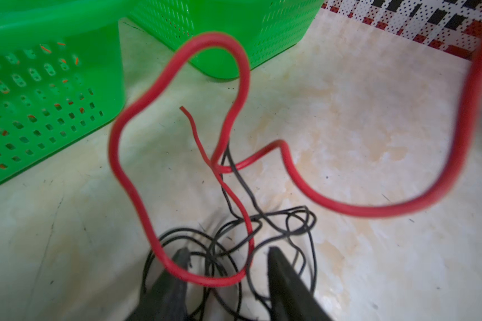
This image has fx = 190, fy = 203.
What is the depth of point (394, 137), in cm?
20.3
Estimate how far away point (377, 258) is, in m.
0.132
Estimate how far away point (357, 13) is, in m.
0.444
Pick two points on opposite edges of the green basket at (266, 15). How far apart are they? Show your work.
Actual size ≈ 23.6 cm
Opposite edges: (140, 25), (309, 25)
Size in pixels = 309 - 140 = 169 px
